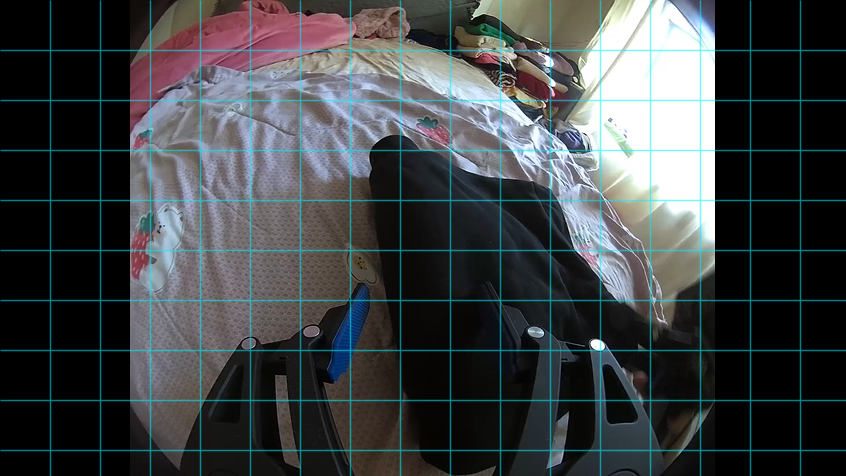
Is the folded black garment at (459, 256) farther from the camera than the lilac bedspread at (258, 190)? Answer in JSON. {"answer": false}
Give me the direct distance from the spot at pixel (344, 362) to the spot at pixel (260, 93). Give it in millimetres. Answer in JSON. {"answer_mm": 365}
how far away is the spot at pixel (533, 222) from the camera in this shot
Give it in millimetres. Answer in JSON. {"answer_mm": 190}
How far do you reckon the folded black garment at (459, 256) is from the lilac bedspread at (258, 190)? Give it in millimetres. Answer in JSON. {"answer_mm": 183}
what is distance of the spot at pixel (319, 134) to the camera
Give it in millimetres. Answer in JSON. {"answer_mm": 227}
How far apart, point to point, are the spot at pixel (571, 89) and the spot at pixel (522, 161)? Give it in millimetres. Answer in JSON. {"answer_mm": 1705}
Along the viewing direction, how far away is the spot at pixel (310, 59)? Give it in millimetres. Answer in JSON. {"answer_mm": 471}
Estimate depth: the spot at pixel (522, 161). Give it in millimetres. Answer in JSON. {"answer_mm": 343}
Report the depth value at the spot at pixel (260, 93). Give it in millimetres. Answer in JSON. {"answer_mm": 222}
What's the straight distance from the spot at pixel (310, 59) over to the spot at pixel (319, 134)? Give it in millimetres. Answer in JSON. {"answer_mm": 533}
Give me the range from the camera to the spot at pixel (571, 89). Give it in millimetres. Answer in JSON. {"answer_mm": 1228}
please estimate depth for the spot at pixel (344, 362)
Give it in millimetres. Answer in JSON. {"answer_mm": 73}
